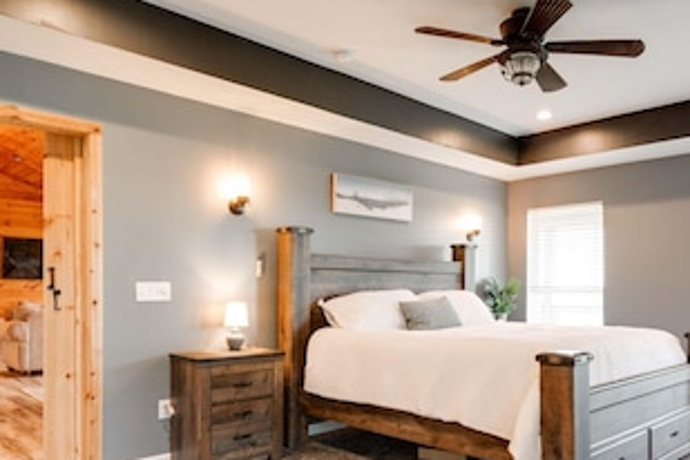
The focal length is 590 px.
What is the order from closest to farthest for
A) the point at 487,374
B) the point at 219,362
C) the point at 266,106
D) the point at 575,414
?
the point at 575,414 → the point at 487,374 → the point at 219,362 → the point at 266,106

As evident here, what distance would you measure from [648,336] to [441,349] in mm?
1364

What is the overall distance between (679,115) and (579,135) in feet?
2.96

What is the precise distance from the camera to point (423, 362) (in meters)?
3.26

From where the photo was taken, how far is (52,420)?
3.58 metres

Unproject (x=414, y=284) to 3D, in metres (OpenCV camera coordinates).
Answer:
(0.63, 0.50, 5.14)

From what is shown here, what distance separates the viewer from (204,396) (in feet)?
11.5

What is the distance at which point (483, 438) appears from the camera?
2.84 m

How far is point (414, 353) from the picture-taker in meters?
3.35

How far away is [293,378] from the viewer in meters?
4.14

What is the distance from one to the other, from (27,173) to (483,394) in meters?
10.2

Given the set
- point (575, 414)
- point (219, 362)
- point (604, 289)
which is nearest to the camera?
point (575, 414)

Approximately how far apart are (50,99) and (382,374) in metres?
2.42

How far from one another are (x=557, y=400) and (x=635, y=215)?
11.6ft

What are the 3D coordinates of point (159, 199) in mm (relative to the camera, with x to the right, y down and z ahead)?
(-1131, -159, 3925)

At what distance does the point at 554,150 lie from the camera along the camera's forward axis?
559 cm

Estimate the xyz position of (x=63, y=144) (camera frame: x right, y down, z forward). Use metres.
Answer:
(-1.65, -0.48, 3.85)

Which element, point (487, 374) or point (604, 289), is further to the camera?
point (604, 289)

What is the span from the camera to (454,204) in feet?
19.3

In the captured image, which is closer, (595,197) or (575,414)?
(575,414)

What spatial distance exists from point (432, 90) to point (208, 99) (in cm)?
170

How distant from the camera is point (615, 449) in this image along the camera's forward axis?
9.13 feet

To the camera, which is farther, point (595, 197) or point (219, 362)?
point (595, 197)
